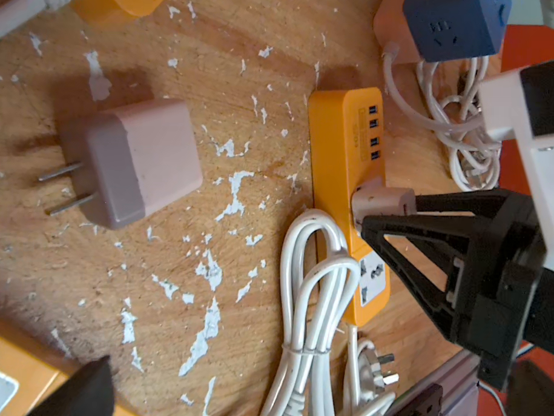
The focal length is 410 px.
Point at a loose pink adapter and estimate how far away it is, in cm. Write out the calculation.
Location: (138, 162)
Edges: (115, 108), (139, 220)
Apparent size = √((139 − 115)² + (220 − 108)²) = 115 px
Physical size ≈ 4.2 cm
Distance from the camera = focal length × physical size / apparent size = 410 × 4.2 / 115 = 15.0 cm
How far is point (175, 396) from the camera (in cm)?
21.3
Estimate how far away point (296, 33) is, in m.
0.268
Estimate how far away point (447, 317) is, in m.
0.228
